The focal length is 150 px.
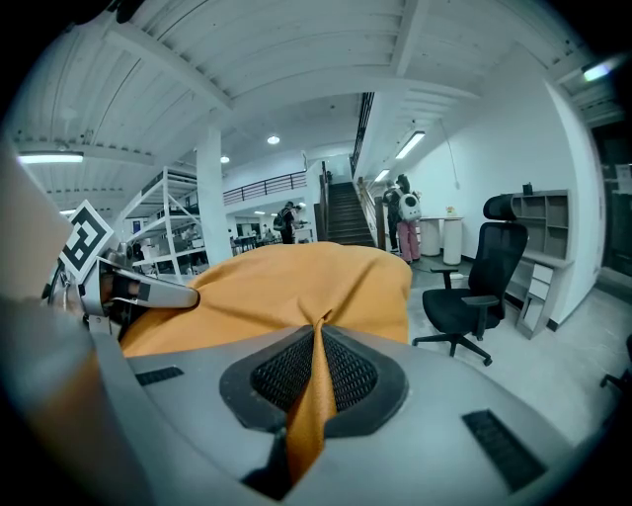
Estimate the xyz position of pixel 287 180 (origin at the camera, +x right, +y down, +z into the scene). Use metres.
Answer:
(-1.476, -3.577, 6.940)

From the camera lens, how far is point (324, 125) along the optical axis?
5.28 metres

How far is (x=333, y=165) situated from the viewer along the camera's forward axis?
23.408 feet

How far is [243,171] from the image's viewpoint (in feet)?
23.06

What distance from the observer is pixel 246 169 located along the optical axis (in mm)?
6994

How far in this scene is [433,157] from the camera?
7.515 feet

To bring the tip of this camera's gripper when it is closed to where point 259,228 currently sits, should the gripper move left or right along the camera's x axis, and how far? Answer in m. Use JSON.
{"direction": "left", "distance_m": 3.188}

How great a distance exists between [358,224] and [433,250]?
203.1cm

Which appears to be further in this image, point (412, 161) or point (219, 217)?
point (412, 161)

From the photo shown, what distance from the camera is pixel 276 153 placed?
6.67 metres

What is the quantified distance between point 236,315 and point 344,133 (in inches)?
311.55

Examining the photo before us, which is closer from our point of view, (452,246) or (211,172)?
(211,172)

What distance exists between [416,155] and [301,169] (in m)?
5.36

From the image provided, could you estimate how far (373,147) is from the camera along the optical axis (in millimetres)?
2939

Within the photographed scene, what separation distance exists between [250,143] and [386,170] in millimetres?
6251

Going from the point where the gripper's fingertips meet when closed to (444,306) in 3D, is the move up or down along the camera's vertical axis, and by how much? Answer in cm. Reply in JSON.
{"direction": "down", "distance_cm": 32.8}

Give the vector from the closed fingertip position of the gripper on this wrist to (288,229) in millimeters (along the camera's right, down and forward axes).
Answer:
(-758, -654, 3806)

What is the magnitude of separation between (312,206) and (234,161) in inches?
263.02

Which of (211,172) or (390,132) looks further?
(390,132)

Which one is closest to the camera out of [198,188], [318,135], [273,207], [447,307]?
[447,307]

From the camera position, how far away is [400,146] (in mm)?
2860

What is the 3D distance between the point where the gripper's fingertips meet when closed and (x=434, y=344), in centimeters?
148.1

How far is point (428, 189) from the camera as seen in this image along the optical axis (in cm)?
272.6

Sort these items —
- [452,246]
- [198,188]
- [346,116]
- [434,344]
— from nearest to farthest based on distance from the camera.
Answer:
[434,344], [198,188], [452,246], [346,116]

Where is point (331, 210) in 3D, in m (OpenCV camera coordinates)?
(0.464, -1.436, 4.950)

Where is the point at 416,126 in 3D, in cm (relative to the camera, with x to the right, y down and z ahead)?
(186.3, -238.9, 201.0)

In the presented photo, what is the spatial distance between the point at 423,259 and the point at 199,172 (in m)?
3.65
